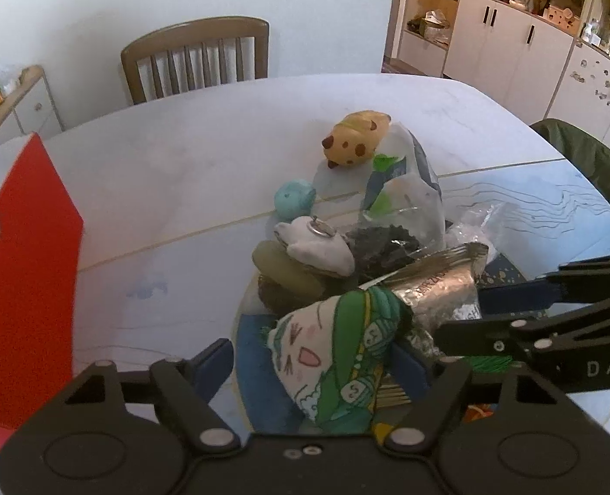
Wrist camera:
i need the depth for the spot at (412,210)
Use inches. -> Estimated at 8.0in.
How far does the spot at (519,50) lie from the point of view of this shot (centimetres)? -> It's roughly 146.3cm from the lens.
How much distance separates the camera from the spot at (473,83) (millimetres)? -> 1956mm from the camera.
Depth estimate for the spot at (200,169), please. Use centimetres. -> It's 30.9cm away.
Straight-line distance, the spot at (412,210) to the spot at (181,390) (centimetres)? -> ~17.6cm
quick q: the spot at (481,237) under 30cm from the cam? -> yes
